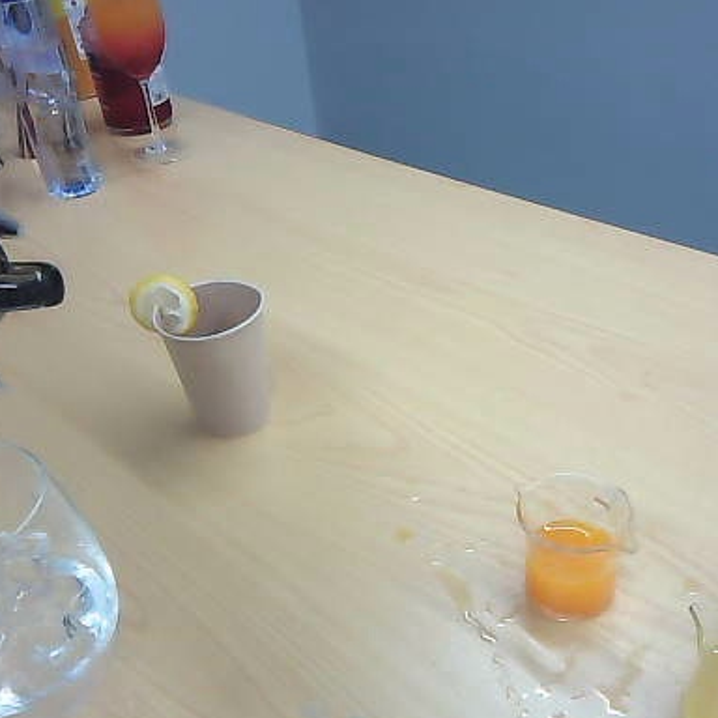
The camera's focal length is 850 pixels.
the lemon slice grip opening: 2 in
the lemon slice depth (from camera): 23 in
